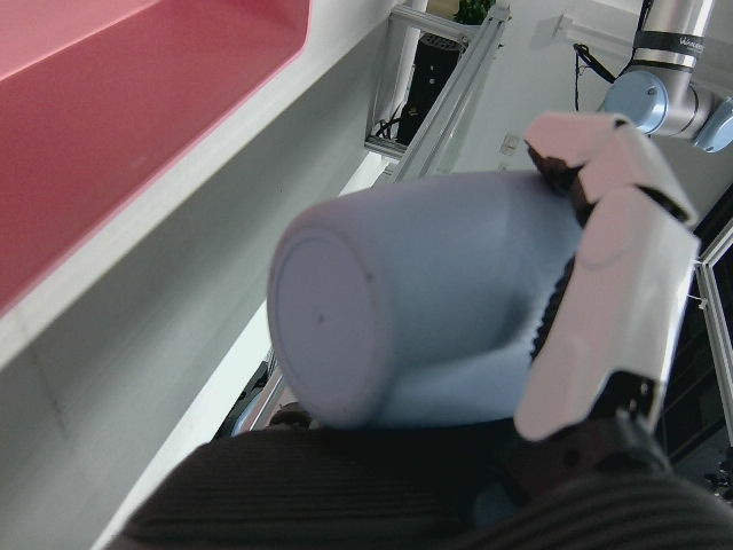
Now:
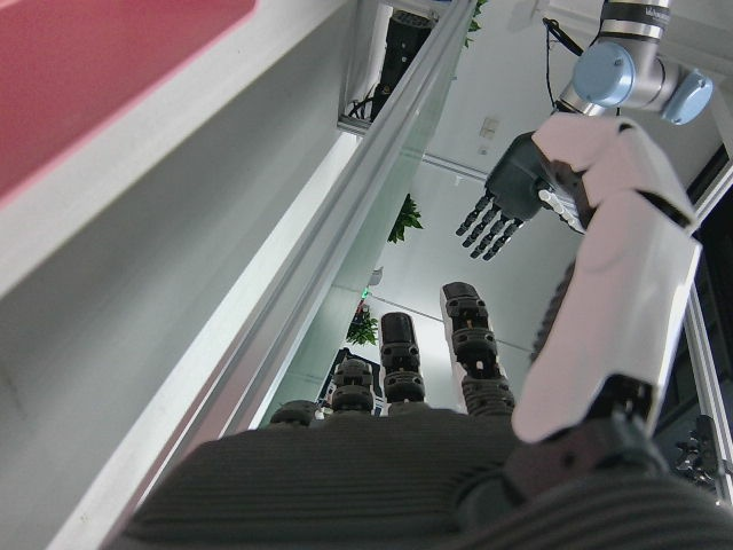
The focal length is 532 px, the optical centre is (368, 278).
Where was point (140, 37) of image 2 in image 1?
[199, 76]
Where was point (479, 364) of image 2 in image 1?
hidden
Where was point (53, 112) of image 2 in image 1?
[121, 154]
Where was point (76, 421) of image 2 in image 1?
[112, 440]
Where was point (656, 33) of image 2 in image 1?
[690, 62]
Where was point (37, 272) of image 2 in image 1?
[85, 297]
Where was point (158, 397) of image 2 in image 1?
[188, 414]
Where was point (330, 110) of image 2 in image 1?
[358, 131]
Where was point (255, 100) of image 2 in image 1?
[291, 124]
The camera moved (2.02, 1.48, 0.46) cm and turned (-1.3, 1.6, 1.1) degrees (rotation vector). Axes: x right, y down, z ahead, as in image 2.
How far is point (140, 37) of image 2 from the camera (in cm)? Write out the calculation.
In image 1: (199, 76)
Lens distortion: small
With the camera's turn undone = (199, 76) rotated by (1.3, -1.6, -1.1) degrees = (177, 64)
Disparity in x = 177 - 140 = 37 px
Pixels from centre = 177 - 368 = -191 px
Depth = (focal length · move right - pixels from centre · move ahead) / disparity = (532 · 2.02 - (-191) · 0.46) / 37 = (1074.64 - (-87.86)) / 37 = 1162.5 / 37 = 31.4 cm
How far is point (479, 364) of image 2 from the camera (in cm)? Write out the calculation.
In image 1: hidden, so can't triangulate
Depth by eye ≈ 20.2 cm
